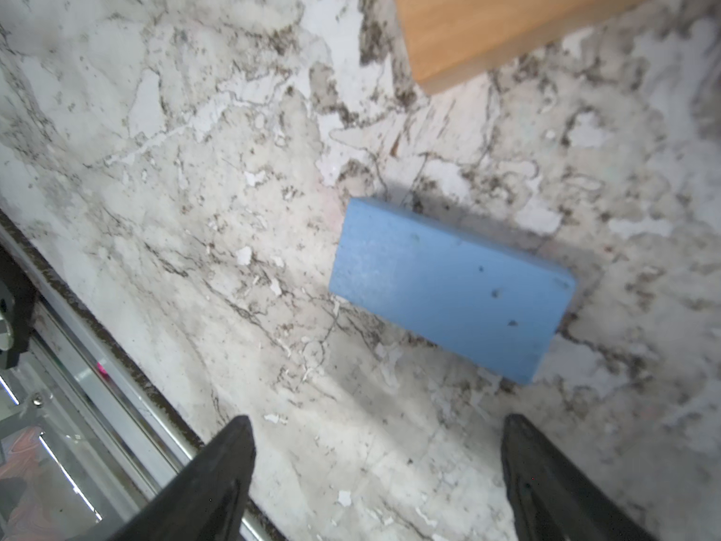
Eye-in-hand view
Q1. Looking at the image, is the tan block at (477, 22) situated on the gripper's left or right?
A. right B. left
A1. A

Q2. how far is the tan block at (477, 22) in front of gripper along the direction its pointing
A. 1 cm B. 2 cm
A2. B

Q3. For the gripper to line up with the tan block at (477, 22), what vertical move in the tool frame is needed?
A. up by 10 cm B. down by 10 cm
A3. A

